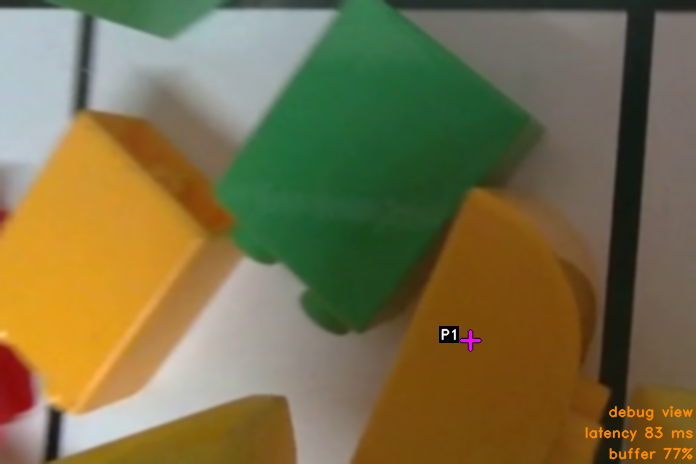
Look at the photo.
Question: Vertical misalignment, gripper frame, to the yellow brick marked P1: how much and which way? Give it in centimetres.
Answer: Shift 2.0cm up to line up.

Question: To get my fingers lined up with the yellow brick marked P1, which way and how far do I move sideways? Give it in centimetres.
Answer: Probably 0.1cm right.

